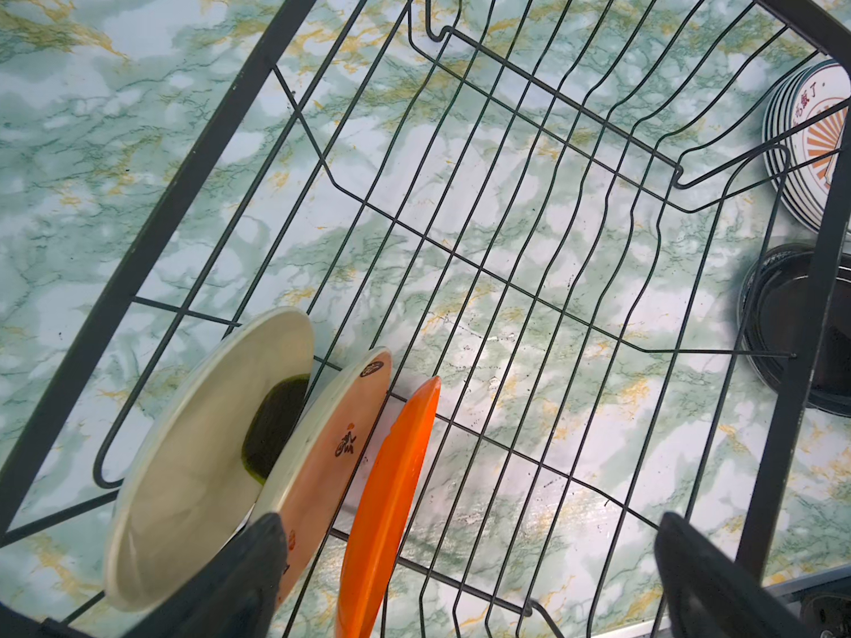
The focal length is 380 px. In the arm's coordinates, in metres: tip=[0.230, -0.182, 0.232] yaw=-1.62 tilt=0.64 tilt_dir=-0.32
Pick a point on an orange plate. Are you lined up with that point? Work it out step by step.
Orange plate: pixel (397, 467)
Spot straight below the gripper: (423, 450)
Error right in the picture ~ -0.015 m
Error up in the picture ~ -0.005 m
Picture right, in the arm's axes = (cos(yaw), sin(yaw)) = (cos(-1.62), sin(-1.62)) = (-0.049, -0.999)
Picture up, in the arm's axes = (-sin(yaw), cos(yaw)) = (0.999, -0.049)
Move = error right * picture right + error up * picture up = -0.015 * (-0.049, -0.999) + (-0.005) * (0.999, -0.049) = (-0.004, 0.015) m
New position = tip + move = (0.230, -0.182) + (-0.004, 0.015) = (0.226, -0.167) m
Length of the move = sqrt((-0.004)**2 + 0.015**2) = 0.016 m
Lined up (within 0.02 m)? 0.016 < 0.02, so yes
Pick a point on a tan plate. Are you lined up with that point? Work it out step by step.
Tan plate: pixel (190, 490)
Spot straight below the gripper: (423, 450)
Error right in the picture ~ -0.115 m
Error up in the picture ~ -0.017 m
Picture right, in the arm's axes = (cos(yaw), sin(yaw)) = (cos(-1.62), sin(-1.62)) = (-0.049, -0.999)
Picture up, in the arm's axes = (-sin(yaw), cos(yaw)) = (0.999, -0.049)
Move = error right * picture right + error up * picture up = -0.115 * (-0.049, -0.999) + (-0.017) * (0.999, -0.049) = (-0.011, 0.116) m
New position = tip + move = (0.230, -0.182) + (-0.011, 0.116) = (0.219, -0.066) m
Length of the move = sqrt((-0.011)**2 + 0.116**2) = 0.117 m
Lined up (within 0.02 m)? 0.117 >= 0.02, so no
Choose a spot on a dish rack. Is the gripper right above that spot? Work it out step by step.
Dish rack: pixel (604, 66)
Spot straight below the gripper: (423, 450)
Error right in the picture ~ 0.183 m
Error up in the picture ~ 0.322 m
Picture right, in the arm's axes = (cos(yaw), sin(yaw)) = (cos(-1.62), sin(-1.62)) = (-0.049, -0.999)
Picture up, in the arm's axes = (-sin(yaw), cos(yaw)) = (0.999, -0.049)
Move = error right * picture right + error up * picture up = 0.183 * (-0.049, -0.999) + 0.322 * (0.999, -0.049) = (0.313, -0.199) m
New position = tip + move = (0.230, -0.182) + (0.313, -0.199) = (0.543, -0.381) m
Length of the move = sqrt(0.313**2 + (-0.199)**2) = 0.371 m
Lined up (within 0.02 m)? 0.371 >= 0.02, so no
